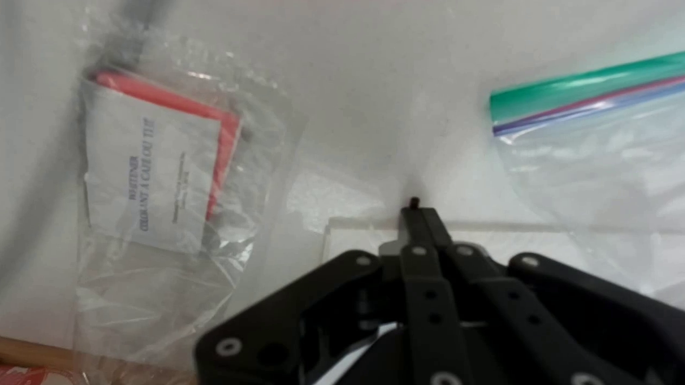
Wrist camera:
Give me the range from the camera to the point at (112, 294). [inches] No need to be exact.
7 in.
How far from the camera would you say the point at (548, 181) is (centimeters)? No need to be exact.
17 cm.
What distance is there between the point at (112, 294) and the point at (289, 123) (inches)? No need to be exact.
4 in.
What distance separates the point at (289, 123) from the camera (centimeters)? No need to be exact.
14 cm.
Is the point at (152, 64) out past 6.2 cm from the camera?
Yes.
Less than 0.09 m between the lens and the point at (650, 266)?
No.
